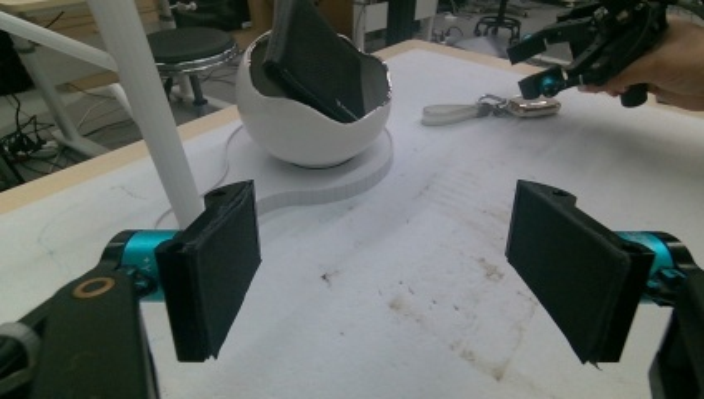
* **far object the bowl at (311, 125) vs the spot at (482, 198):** the spot at (482, 198)
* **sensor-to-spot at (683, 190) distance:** 33 cm
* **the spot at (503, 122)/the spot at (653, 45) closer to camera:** the spot at (653, 45)
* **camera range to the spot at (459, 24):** 303 cm
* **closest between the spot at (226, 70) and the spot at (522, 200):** the spot at (522, 200)
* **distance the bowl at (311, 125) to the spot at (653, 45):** 33 cm
